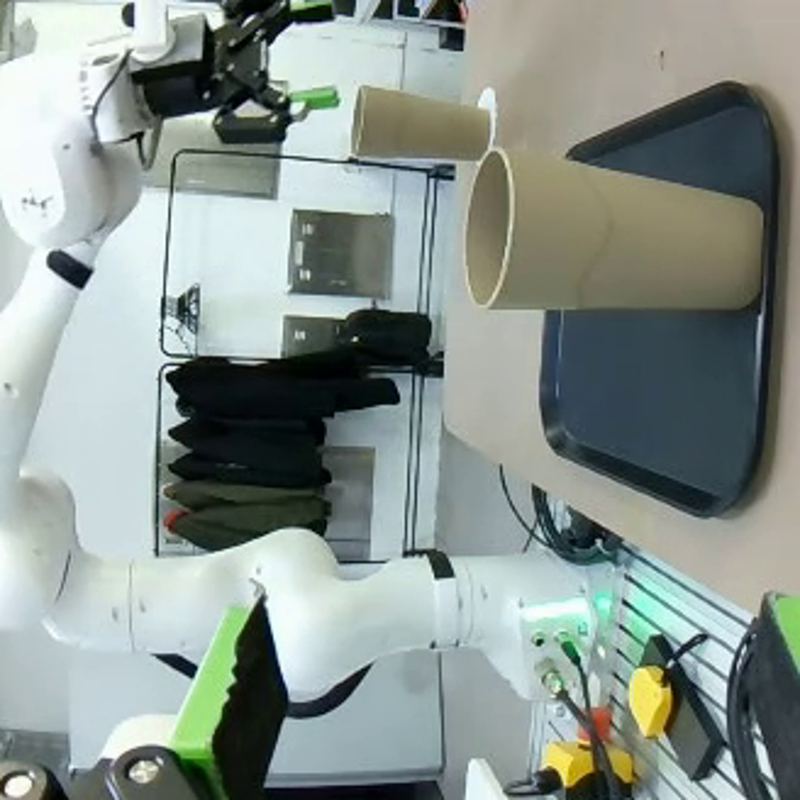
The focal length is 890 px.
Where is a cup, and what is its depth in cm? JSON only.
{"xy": [567, 235], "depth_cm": 43.1}
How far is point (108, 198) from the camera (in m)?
0.71
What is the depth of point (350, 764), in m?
4.51
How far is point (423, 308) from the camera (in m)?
4.31
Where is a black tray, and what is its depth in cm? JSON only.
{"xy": [652, 393], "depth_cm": 61.3}
